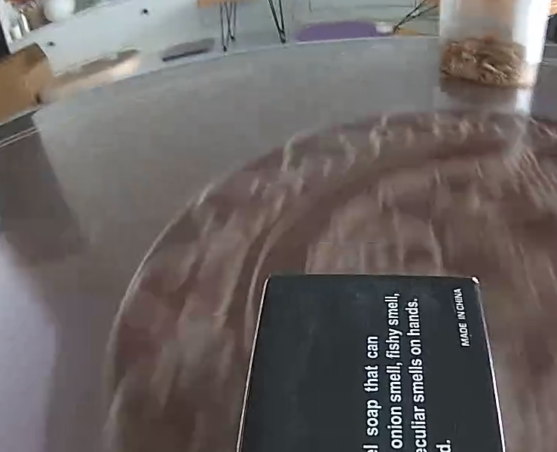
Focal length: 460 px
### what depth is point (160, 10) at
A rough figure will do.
Somewhere near 246 cm.

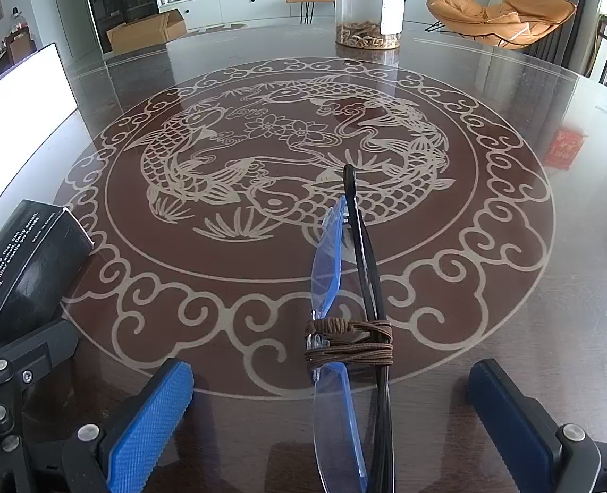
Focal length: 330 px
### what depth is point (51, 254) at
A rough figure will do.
Somewhere near 13 cm.

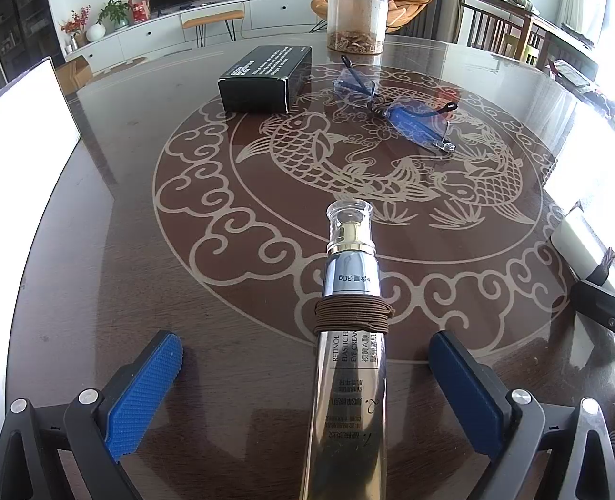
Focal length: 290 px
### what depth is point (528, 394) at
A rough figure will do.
Somewhere near 6 cm.

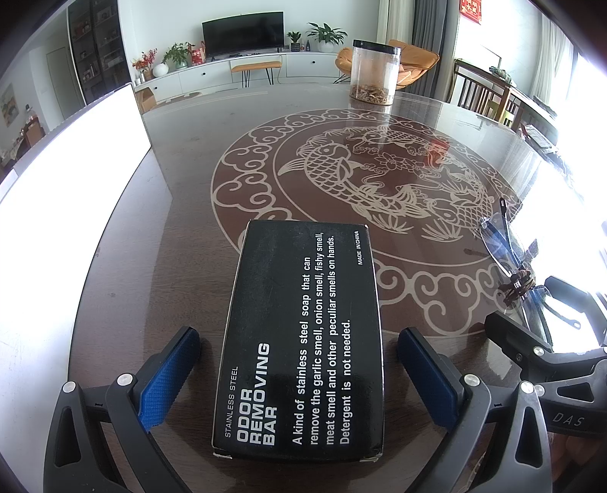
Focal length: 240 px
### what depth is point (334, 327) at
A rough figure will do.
Somewhere near 8 cm.

